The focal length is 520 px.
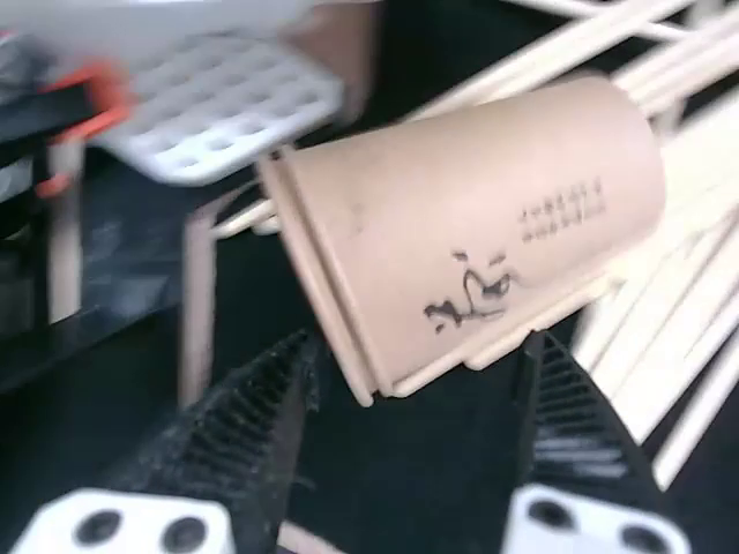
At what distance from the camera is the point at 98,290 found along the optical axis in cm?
17.4

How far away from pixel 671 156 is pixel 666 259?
0.122 ft

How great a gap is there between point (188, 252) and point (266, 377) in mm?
80

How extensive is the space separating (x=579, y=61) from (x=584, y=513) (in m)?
0.158

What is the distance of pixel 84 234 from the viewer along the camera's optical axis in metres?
0.172

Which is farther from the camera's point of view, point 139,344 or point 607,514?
point 139,344

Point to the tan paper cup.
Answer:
[462, 221]

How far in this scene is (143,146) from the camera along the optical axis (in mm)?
160

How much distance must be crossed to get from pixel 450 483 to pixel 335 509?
0.043m

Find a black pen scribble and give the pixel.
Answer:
(467, 297)

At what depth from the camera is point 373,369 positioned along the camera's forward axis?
0.425 feet

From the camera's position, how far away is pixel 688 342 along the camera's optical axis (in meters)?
0.198

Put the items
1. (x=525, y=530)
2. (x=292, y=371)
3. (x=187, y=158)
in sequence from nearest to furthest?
(x=525, y=530) < (x=292, y=371) < (x=187, y=158)

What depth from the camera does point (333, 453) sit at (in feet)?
0.613

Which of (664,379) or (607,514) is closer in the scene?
(607,514)

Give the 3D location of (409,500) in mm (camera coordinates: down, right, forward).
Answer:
(84, 17, 191)

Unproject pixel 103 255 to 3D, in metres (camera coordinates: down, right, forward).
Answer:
(-0.004, -0.086, 0.174)

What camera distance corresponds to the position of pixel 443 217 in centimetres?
12.8

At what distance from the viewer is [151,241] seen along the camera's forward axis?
0.175m
